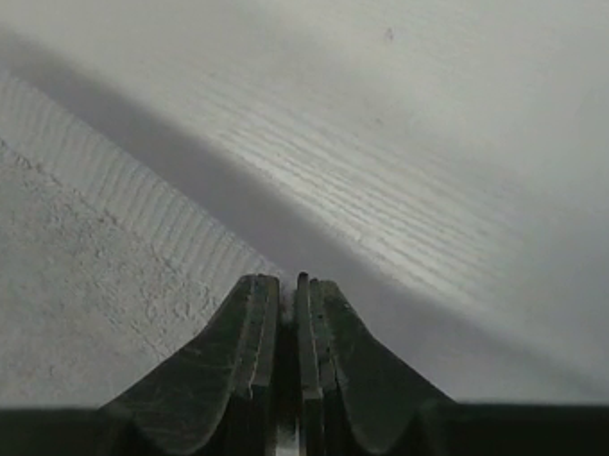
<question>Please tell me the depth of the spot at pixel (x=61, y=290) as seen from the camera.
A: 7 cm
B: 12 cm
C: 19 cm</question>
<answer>C</answer>
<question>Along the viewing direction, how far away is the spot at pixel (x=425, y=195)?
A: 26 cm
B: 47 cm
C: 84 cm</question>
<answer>A</answer>
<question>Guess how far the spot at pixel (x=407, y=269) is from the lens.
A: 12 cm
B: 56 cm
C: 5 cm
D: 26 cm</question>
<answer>D</answer>
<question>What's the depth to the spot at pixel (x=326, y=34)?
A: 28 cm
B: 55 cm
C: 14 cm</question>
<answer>A</answer>
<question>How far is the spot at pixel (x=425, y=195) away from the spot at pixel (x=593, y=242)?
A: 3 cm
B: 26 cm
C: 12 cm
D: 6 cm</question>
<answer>D</answer>
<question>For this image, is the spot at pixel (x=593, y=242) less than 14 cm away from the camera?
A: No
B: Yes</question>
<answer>A</answer>
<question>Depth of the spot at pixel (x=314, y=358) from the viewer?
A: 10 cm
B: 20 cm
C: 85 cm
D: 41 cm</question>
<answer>A</answer>
